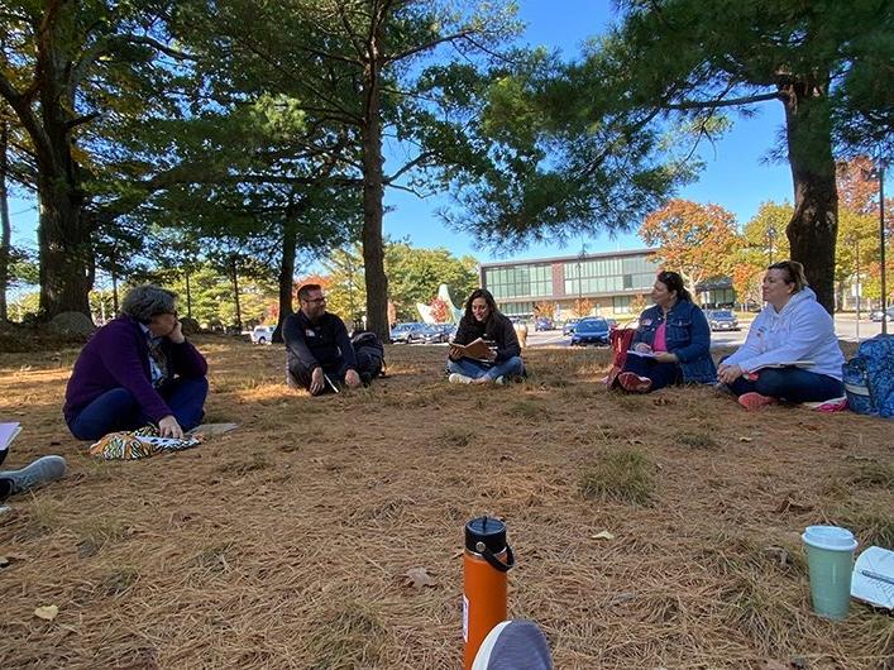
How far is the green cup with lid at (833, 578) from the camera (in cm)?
127.3
